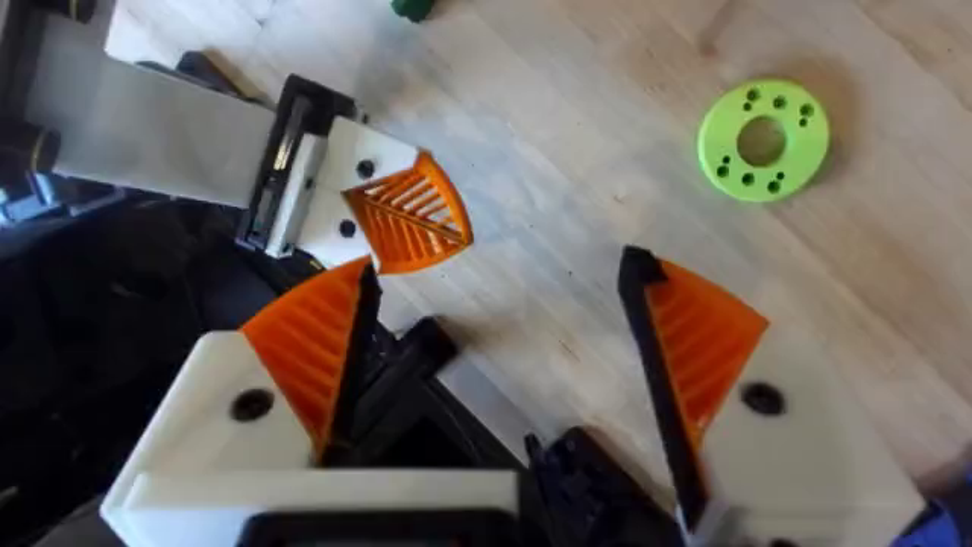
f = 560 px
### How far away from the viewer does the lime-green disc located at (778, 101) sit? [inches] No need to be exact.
16 inches.

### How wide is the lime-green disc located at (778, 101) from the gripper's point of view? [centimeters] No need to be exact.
9 centimeters.

